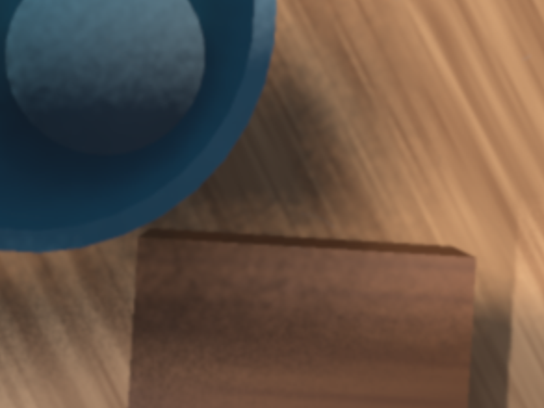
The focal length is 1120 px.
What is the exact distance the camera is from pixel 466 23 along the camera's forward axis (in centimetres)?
23.1

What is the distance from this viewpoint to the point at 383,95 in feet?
0.758

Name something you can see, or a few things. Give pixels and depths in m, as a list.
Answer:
- cup (32, 8): 0.225 m
- block (299, 369): 0.208 m

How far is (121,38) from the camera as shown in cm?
22.5

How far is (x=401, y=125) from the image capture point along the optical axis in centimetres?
23.1

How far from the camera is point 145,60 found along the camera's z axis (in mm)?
226
